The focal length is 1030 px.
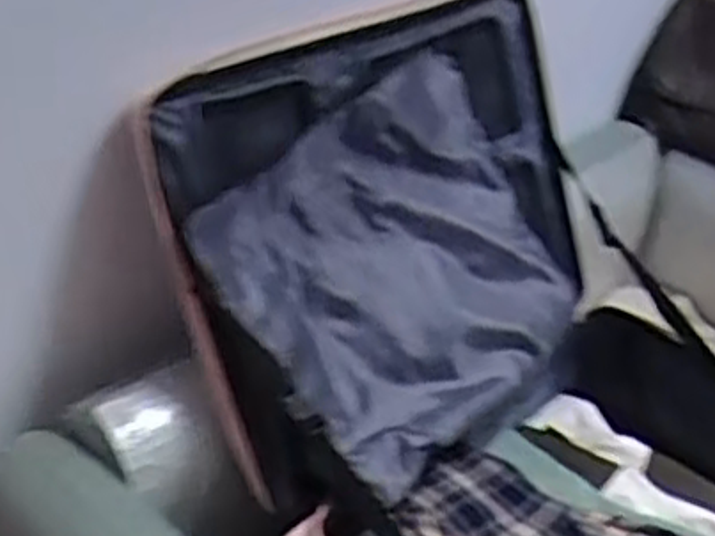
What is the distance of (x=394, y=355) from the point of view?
38.99 inches

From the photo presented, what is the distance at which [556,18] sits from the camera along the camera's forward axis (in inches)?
47.11

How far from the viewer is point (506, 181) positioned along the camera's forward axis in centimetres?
110.1

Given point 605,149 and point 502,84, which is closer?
point 502,84

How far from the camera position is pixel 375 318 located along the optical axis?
98.3 centimetres

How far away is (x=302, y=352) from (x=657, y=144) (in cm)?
72.9

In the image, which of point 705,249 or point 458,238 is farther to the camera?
point 705,249

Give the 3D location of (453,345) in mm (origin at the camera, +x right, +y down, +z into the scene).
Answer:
(95, 76, 1011)

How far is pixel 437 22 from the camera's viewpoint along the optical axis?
1045mm

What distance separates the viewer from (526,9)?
3.664ft

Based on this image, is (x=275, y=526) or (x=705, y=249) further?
(x=705, y=249)

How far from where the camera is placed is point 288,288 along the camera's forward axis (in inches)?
36.29

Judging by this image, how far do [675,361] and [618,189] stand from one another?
33.8cm

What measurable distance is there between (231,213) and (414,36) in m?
0.29

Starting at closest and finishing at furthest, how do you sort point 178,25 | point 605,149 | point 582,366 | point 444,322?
point 178,25 < point 444,322 < point 582,366 < point 605,149

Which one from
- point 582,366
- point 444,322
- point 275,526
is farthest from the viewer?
point 582,366

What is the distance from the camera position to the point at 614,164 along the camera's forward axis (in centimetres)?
138.1

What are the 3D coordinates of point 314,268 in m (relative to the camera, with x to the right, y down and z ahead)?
(-0.039, 0.001, 0.945)

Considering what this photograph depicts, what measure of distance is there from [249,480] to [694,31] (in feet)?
3.07

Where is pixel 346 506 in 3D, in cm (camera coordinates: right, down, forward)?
(-0.9, 21.0, 90.5)

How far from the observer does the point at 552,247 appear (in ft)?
3.81

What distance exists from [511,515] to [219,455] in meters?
0.30

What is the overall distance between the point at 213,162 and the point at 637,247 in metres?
0.79
